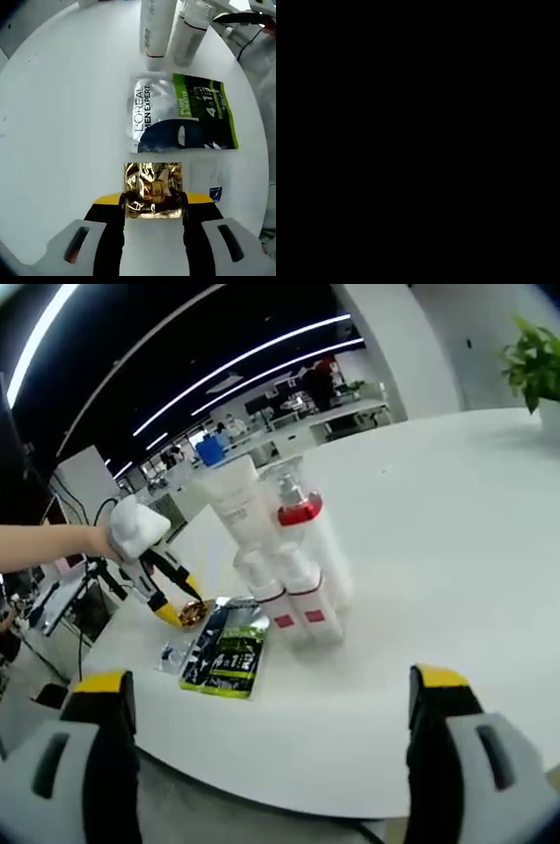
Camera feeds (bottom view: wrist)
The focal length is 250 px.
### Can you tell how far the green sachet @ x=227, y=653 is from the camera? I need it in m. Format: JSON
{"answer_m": 0.279}

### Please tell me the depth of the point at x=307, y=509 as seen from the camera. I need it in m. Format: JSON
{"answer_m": 0.200}

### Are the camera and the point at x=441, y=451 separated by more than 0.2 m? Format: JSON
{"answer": true}

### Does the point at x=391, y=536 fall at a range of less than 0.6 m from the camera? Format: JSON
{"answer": true}

